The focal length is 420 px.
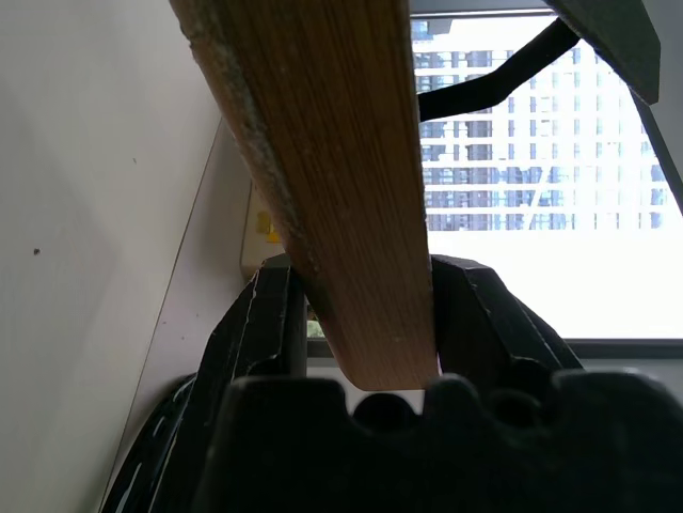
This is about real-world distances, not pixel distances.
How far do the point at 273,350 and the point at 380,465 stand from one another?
0.078 feet

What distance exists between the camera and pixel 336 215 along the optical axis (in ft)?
0.23

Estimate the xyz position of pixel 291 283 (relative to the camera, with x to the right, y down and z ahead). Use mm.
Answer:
(-9, 5, 84)

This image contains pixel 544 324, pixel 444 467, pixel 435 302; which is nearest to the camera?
pixel 444 467

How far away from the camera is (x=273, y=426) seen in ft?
0.18

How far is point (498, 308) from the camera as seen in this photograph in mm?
72

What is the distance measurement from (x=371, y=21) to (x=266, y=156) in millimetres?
24

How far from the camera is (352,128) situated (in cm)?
6.2

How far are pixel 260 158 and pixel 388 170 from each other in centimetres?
2.0

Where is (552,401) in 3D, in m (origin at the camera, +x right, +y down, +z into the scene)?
(0.032, 0.021, 0.062)

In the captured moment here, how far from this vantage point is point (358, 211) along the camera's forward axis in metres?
0.07

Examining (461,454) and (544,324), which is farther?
(544,324)

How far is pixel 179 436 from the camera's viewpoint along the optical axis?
66mm

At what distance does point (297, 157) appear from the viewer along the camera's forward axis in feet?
0.21

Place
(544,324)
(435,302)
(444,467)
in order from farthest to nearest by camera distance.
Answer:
1. (435,302)
2. (544,324)
3. (444,467)

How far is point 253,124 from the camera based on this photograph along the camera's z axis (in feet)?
0.20

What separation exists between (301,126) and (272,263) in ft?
0.13

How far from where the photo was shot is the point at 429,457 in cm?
4.9

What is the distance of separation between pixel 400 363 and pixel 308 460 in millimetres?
60

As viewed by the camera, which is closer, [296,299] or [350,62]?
[350,62]

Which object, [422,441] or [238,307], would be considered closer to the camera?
[422,441]

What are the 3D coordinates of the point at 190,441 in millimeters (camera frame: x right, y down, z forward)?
(-23, 29, 65)
